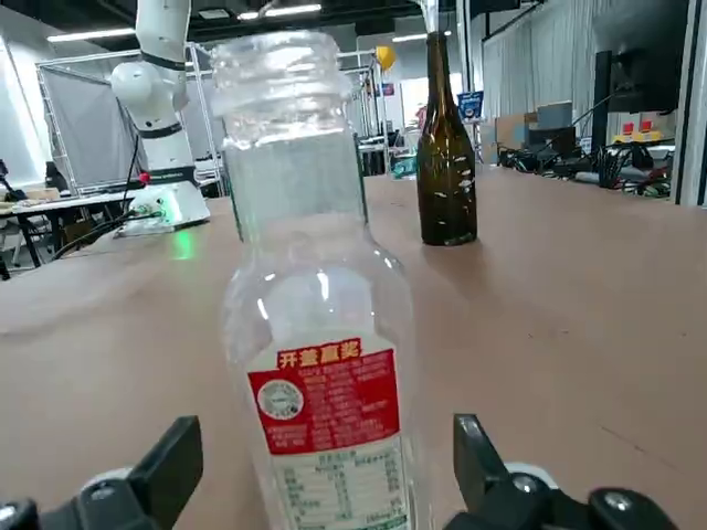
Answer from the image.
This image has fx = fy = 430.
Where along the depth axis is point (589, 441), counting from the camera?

approx. 0.231m

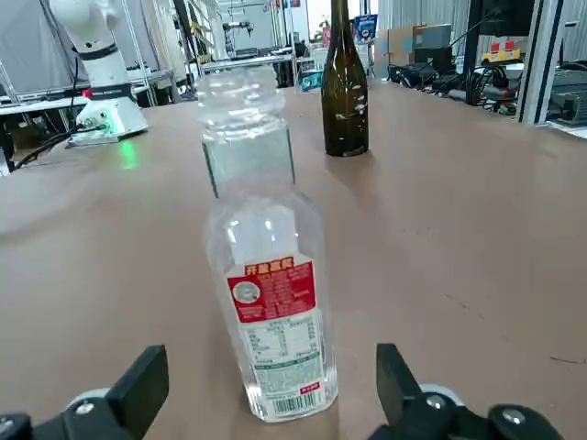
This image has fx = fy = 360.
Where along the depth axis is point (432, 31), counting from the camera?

approx. 1.469m

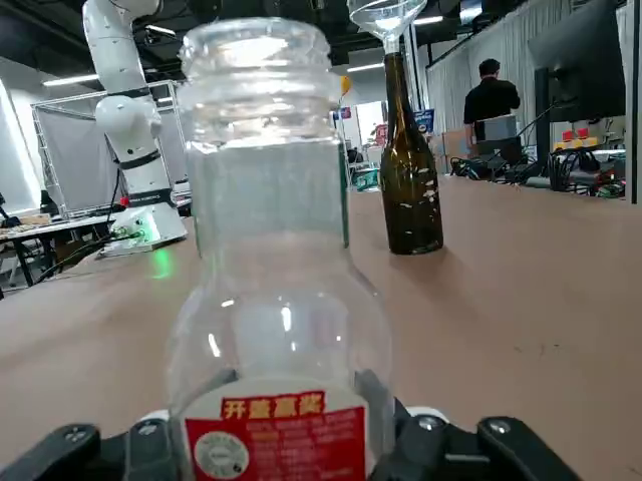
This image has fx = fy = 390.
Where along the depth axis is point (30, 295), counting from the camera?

approx. 0.755m

